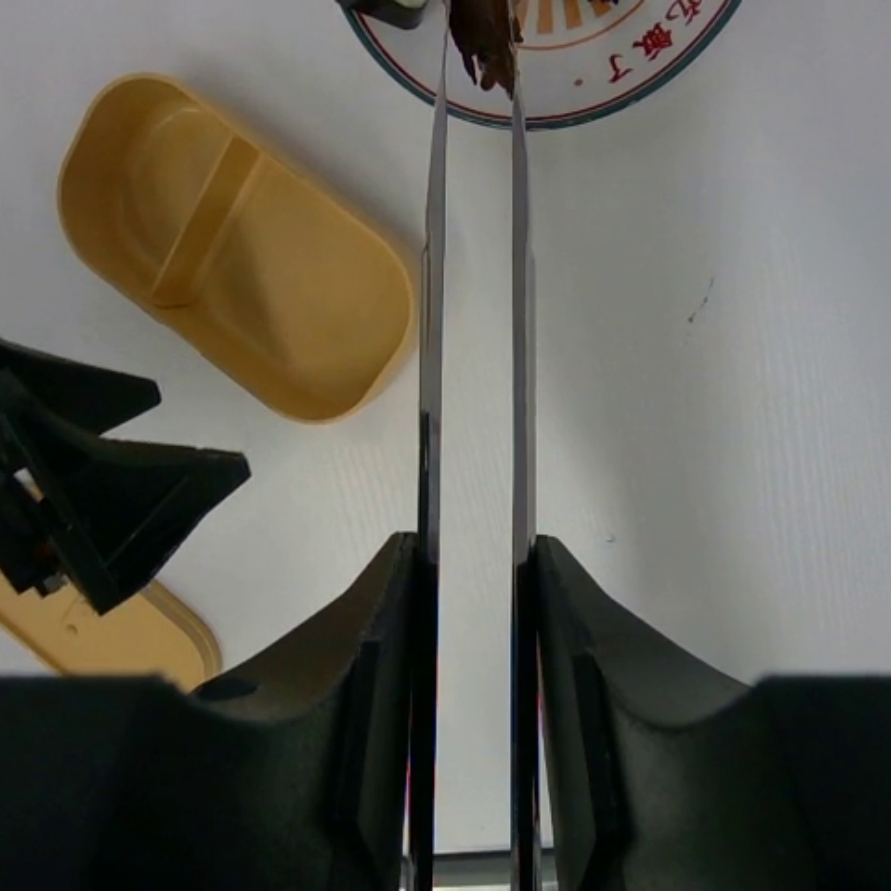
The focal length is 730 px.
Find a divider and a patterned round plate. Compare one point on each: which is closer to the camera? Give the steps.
Divider: at (173, 288), depth: about 37.6 cm
Patterned round plate: at (594, 56), depth: about 32.6 cm
Compare the depths: 32.6 < 37.6
Closer: patterned round plate
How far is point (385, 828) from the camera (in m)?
0.086
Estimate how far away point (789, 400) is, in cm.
35.4
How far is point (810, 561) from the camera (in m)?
0.372
